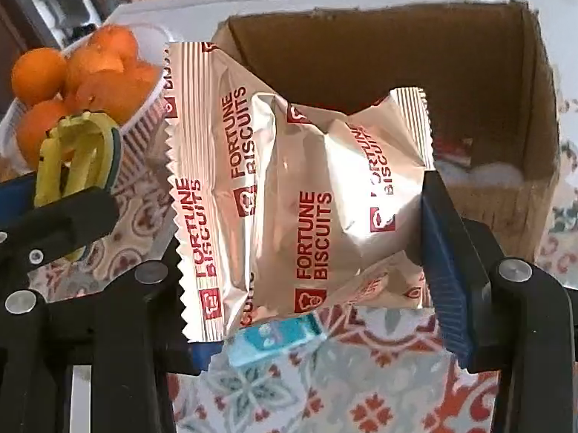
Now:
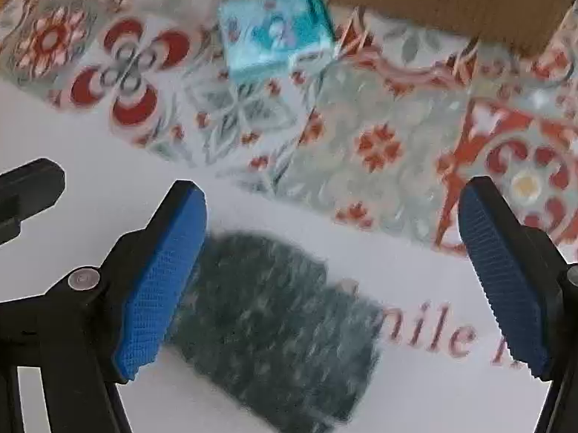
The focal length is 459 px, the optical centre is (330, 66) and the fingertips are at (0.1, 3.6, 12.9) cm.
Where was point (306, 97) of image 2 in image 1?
[304, 377]
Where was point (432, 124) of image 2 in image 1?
[418, 387]
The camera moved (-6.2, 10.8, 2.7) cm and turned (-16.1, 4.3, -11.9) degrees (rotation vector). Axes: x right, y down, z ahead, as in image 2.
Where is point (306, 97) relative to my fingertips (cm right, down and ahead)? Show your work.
Match in image 1: (304, 377)
Lens distortion: too large to triangulate
Estimated depth ≈ 29.1 cm
Right of the camera = (x - centre x) · depth / focal length = (306 - 330) · 29.1 / 459 = -1.5 cm
Down from the camera = (y - centre y) · depth / focal length = (97 - 66) · 29.1 / 459 = 2.0 cm
From the fingertips = (right, down, depth) - fingertips = (-1.5, 2.0, 29.1) - (0.1, 3.6, 12.9) = (-1.6, -1.6, 16.2) cm
Between the fingers? no
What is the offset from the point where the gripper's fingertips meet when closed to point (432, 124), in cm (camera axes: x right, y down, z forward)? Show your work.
Match in image 1: (418, 387)
Lens distortion: noticeable, but triangulation still works here
With the camera's turn undone = (418, 387) rotated by (16.1, -4.3, 11.9) degrees = (327, 228)
Parallax in x = 327 - 432 = -105 px
Pixels from centre = 327 - 330 = -3 px
Depth = (focal length · move right - pixels from centre · move ahead) / parallax = (459 · (-6.2) - (-3) · 2.7) / (-105) = (-2845.8 - (-8.1)) / (-105) = -2837.7 / (-105) = 27.0 cm
Right of the camera ≈ 6.2 cm
Down from the camera ≈ 3.5 cm
From the fingertips = (right, down, depth) - fingertips = (6.2, 3.5, 27.0) - (0.1, 3.6, 12.9) = (6.1, -0.1, 14.1) cm
Between the fingers? no
